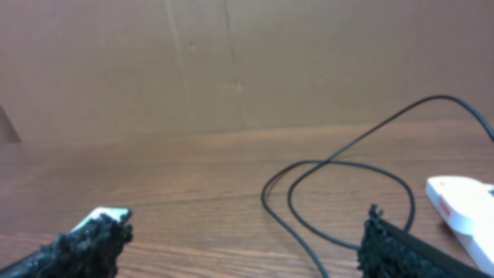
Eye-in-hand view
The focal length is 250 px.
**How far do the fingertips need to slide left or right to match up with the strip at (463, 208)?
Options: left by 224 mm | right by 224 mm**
right by 224 mm

